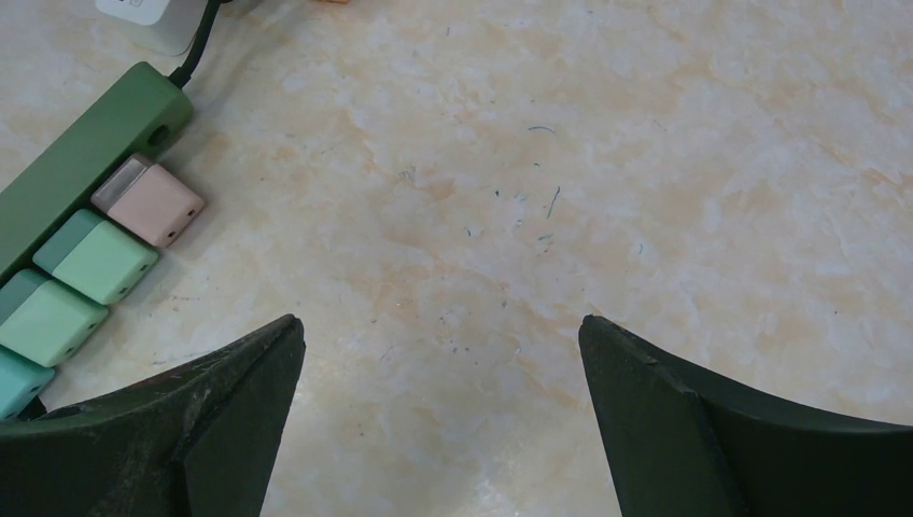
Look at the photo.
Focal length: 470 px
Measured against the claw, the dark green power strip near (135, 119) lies left.
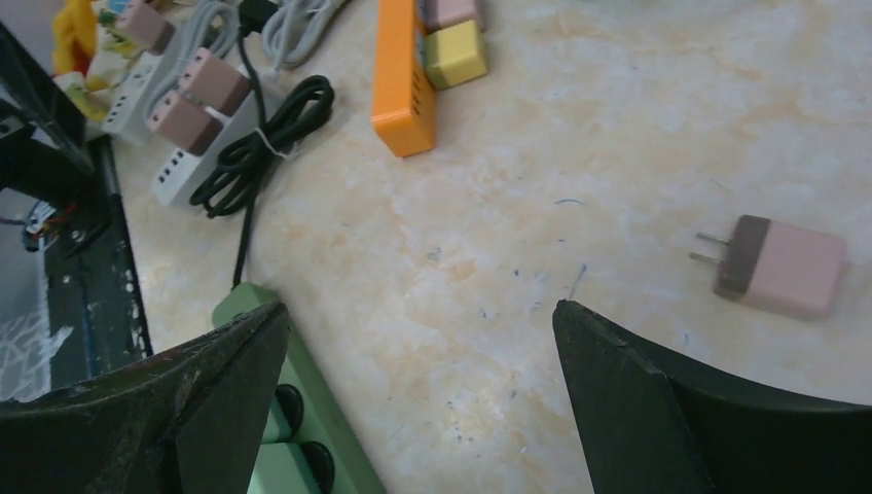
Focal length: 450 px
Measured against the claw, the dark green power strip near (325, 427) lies left.
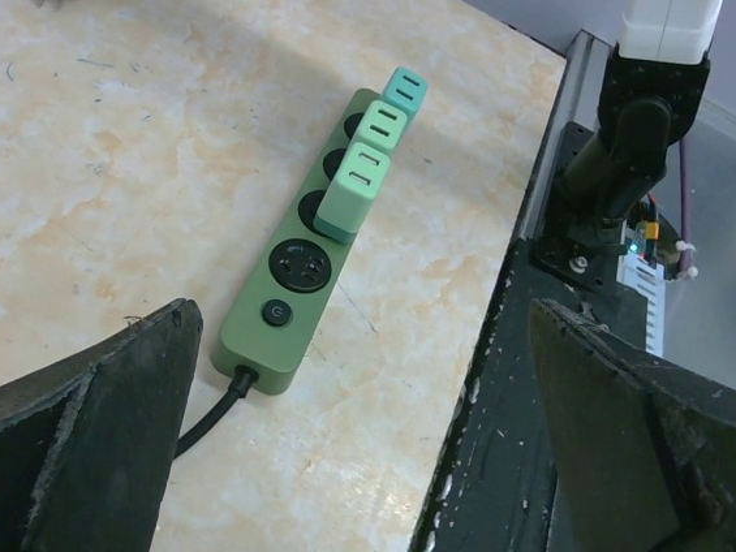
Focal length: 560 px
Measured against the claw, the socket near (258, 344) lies left.
